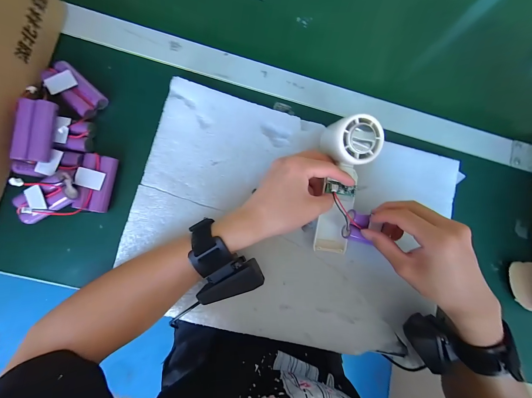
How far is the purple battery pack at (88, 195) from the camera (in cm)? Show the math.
Edge pixels: (102, 155), (89, 211)
Actual size ≈ 6.7 cm
Size in pixels = sqrt((102 - 89)^2 + (211 - 155)^2) = 57 px
Focal length ≈ 230 px
Depth = focal length * actual size / size in pixels = 230 * 6.7 / 57 = 27.0 cm
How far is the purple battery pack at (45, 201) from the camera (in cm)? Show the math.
Edge pixels: (16, 213), (73, 183)
Actual size ≈ 7.1 cm
Size in pixels = sqrt((73 - 16)^2 + (213 - 183)^2) = 64 px
Depth = focal length * actual size / size in pixels = 230 * 7.1 / 64 = 25.5 cm
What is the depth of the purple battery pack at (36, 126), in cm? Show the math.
Edge pixels: (39, 99), (29, 161)
Actual size ≈ 7.0 cm
Size in pixels = sqrt((39 - 29)^2 + (161 - 99)^2) = 63 px
Depth = focal length * actual size / size in pixels = 230 * 7.0 / 63 = 25.6 cm
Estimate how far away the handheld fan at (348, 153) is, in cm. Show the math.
Edge pixels: (363, 114), (314, 250)
Actual size ≈ 17.9 cm
Size in pixels = sqrt((363 - 314)^2 + (250 - 114)^2) = 145 px
Depth = focal length * actual size / size in pixels = 230 * 17.9 / 145 = 28.4 cm
